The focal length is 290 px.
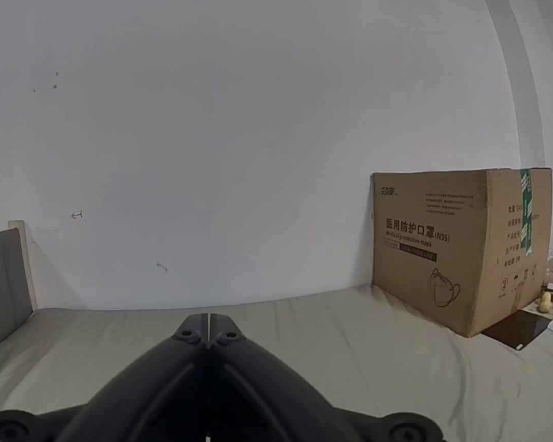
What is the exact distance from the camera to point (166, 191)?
1033 millimetres

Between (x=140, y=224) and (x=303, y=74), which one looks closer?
(x=140, y=224)

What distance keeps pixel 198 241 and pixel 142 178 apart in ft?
1.06

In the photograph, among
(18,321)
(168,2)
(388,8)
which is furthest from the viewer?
(388,8)

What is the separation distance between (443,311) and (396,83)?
101.9 centimetres

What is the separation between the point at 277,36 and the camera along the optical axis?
107.1cm

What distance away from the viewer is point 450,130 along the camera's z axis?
137.5 centimetres

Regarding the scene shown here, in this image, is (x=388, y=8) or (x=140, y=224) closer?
(x=140, y=224)

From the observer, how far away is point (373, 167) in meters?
1.26

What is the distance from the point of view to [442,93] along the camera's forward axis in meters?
1.34

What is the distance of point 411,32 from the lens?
1248 mm

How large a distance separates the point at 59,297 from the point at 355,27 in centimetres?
180.9

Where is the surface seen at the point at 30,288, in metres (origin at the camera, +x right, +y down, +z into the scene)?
(-0.988, 0.318, 0.886)

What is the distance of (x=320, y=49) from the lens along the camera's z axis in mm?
1129

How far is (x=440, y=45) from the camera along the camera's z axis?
51.49 inches

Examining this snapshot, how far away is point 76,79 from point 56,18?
0.35m

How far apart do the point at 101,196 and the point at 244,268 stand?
0.63 m

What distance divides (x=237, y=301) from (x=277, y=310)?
187 millimetres

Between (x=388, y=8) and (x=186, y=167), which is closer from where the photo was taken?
(x=186, y=167)

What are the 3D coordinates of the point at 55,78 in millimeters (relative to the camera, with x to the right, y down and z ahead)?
(-872, -576, 837)

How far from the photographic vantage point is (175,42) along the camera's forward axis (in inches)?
37.85

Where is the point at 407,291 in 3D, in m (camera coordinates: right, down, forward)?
(0.523, 0.280, 1.074)

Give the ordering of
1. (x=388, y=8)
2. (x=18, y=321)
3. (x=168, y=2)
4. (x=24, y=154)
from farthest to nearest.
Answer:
(x=388, y=8) → (x=168, y=2) → (x=24, y=154) → (x=18, y=321)
